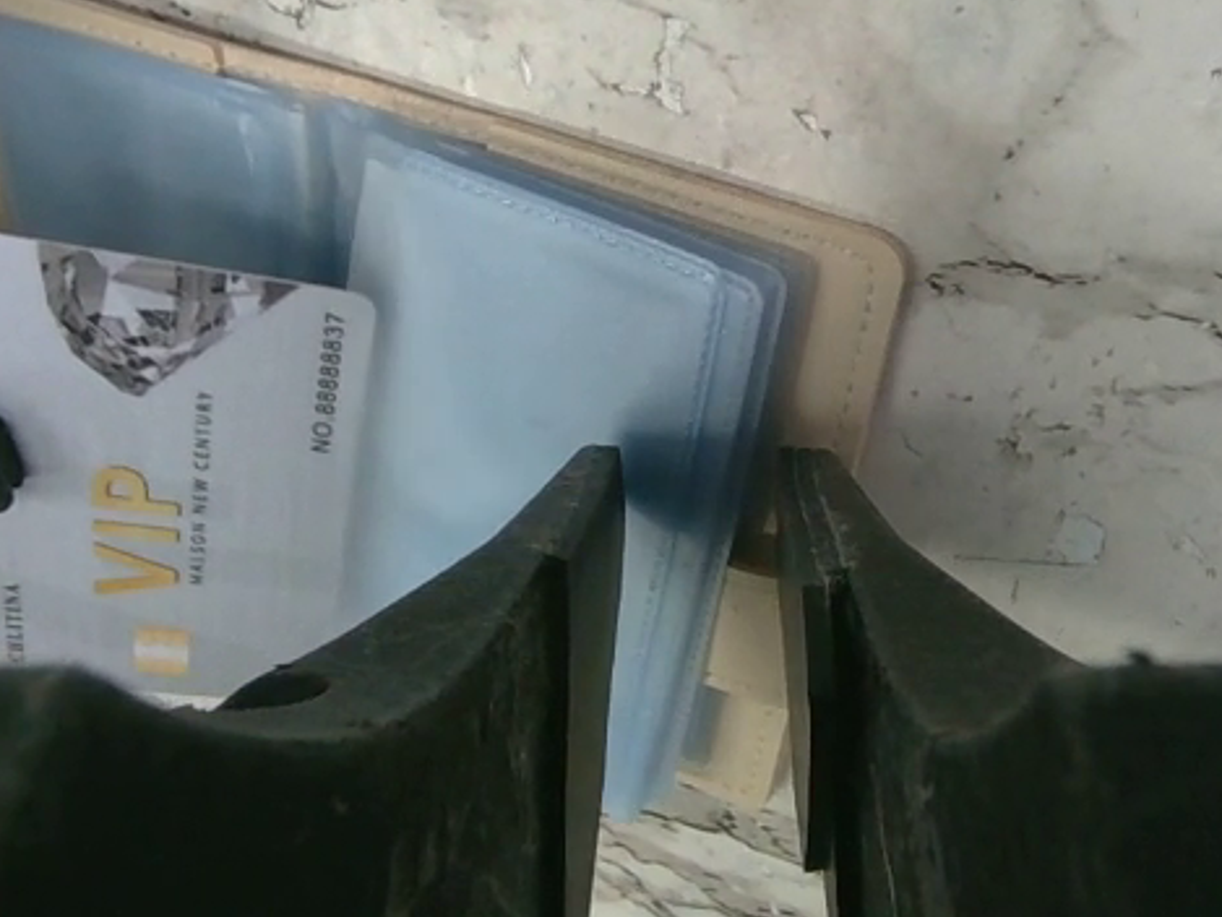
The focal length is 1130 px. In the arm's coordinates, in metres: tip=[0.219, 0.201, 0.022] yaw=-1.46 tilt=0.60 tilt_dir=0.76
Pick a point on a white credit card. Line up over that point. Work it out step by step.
White credit card: at (168, 373)
Going straight down, the gripper lands at: (704, 469)
Offset right in the picture ≈ -0.073 m
Offset up in the picture ≈ 0.009 m
Picture right, in the arm's axes = (cos(yaw), sin(yaw)) = (cos(-1.46), sin(-1.46)) = (0.111, -0.994)
Picture up, in the arm's axes = (-sin(yaw), cos(yaw)) = (0.994, 0.111)
Move = offset right × picture right + offset up × picture up = -0.073 × (0.111, -0.994) + 0.009 × (0.994, 0.111) = (0.001, 0.074) m
Target = tip + move = (0.219, 0.201) + (0.001, 0.074) = (0.220, 0.275) m
Length of the move = √(0.001² + 0.074²) = 0.074 m
Lined up before the move (within 0.02 m)? 0.074 ≥ 0.02, so no
